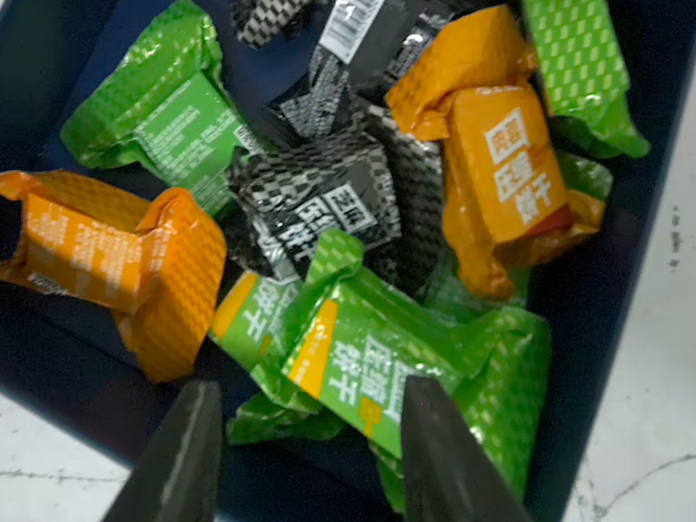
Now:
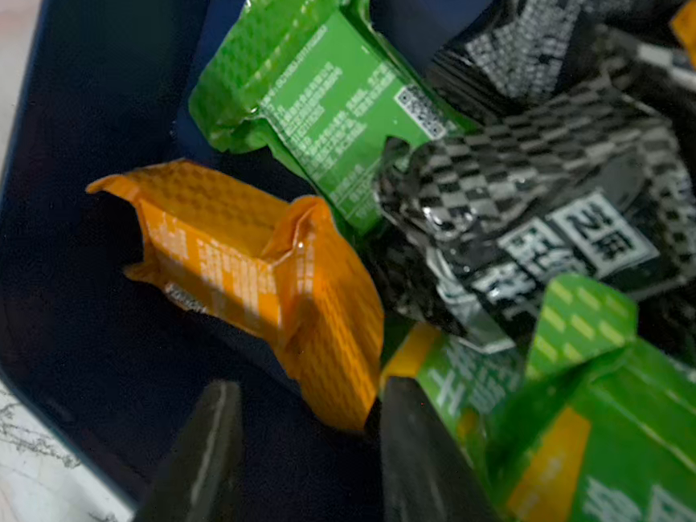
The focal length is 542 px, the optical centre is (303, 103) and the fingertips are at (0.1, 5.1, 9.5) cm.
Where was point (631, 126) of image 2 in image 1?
[365, 147]
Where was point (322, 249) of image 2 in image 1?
[177, 232]
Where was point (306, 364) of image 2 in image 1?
[148, 329]
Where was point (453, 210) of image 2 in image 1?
[271, 193]
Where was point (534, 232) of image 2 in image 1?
[315, 205]
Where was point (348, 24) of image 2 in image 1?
[207, 81]
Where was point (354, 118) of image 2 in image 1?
[205, 144]
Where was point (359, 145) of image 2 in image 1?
[207, 162]
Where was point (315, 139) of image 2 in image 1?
[175, 157]
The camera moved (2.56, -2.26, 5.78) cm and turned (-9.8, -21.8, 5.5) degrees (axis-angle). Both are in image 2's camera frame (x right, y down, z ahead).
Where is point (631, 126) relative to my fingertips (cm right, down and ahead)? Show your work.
Same point in image 1: (365, 147)
Lens distortion: small
With the camera's turn undone = (365, 147) rotated by (9.8, 21.8, -5.5) degrees = (596, 35)
Parallax in y = 35 - 126 = -91 px
Pixels from centre = 35 - 103 = -68 px
Depth = (focal length * move down - pixels from centre * move ahead) / parallax = (542 * (-2.26) - (-68) * 5.78) / (-91) = (-1224.92 - (-393.04)) / (-91) = -831.88 / (-91) = 9.1 cm
Right of the camera = (x - centre x) * depth / focal length = (631 - 303) * 9.1 / 542 = 5.5 cm
Down from the camera = (y - centre y) * depth / focal length = (126 - 103) * 9.1 / 542 = 0.4 cm
From the fingertips = (right, down, depth) - fingertips = (5.5, 0.4, 9.1) - (0.1, 5.1, 9.5) = (5.4, -4.7, -0.4) cm
Between the fingers? no
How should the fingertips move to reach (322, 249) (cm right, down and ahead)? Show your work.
Same point in image 1: (177, 232)
Lens distortion: small
With the camera's turn undone = (177, 232) rotated by (9.8, 21.8, -5.5) degrees = (395, 136)
Parallax in y = 136 - 249 = -113 px
Pixels from centre = 136 - 103 = 33 px
Depth = (focal length * move down - pixels from centre * move ahead) / parallax = (542 * (-2.26) - 33 * 5.78) / (-113) = (-1224.92 - 190.74) / (-113) = -1415.66 / (-113) = 12.5 cm
Right of the camera: about 0.5 cm
Down from the camera: about 3.1 cm
From the fingertips = (right, down, depth) - fingertips = (0.5, 3.1, 12.5) - (0.1, 5.1, 9.5) = (0.4, -2.0, 3.0) cm
Between the fingers? no
